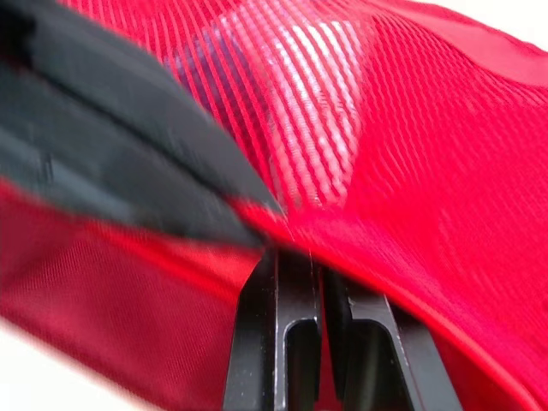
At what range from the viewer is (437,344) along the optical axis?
2.67 inches

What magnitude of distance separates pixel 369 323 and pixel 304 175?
0.039 m

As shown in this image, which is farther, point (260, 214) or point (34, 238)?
point (34, 238)

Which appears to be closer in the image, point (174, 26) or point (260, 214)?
point (260, 214)

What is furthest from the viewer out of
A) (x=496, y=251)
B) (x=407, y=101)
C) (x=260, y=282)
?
(x=407, y=101)

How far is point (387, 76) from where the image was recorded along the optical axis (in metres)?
0.123

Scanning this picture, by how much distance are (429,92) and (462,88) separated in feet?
0.049

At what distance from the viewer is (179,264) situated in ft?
0.359

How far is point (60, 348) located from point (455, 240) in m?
0.125

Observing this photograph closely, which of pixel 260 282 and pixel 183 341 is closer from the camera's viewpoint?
pixel 260 282

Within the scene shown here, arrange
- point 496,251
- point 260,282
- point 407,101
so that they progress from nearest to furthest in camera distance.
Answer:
point 260,282, point 496,251, point 407,101

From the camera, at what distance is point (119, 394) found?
0.101 metres

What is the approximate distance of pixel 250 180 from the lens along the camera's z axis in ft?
0.225

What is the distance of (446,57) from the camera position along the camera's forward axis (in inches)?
5.20

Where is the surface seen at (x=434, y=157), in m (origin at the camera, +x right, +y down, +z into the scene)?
(0.053, -0.016, 0.111)

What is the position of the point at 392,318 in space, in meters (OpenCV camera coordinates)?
(0.021, 0.020, 0.061)

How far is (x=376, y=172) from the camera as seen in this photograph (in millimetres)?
100

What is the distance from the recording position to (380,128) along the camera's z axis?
11.0cm

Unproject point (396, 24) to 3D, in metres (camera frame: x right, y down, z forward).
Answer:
(0.049, -0.075, 0.136)

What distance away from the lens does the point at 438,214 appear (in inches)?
3.94

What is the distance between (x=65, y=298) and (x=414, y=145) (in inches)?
4.86

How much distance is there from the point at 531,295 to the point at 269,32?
4.35 inches
